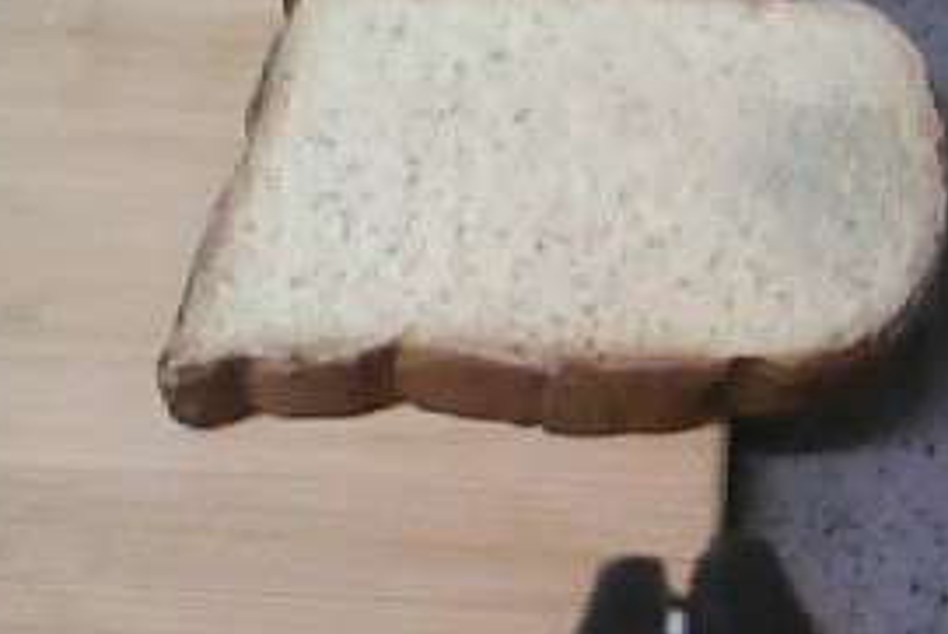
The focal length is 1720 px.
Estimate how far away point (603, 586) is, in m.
0.108
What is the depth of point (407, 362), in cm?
30.5
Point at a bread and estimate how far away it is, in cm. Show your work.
Pixel: (585, 211)
Opposite edges: (221, 196), (942, 210)
Span in pixels = sqrt((942 - 221)^2 + (210 - 196)^2) = 721 px
Physical span: about 13.6 cm
Depth = focal length * physical span / span in pixels = 1720 * 13.6 / 721 = 32.4 cm
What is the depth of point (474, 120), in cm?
33.8
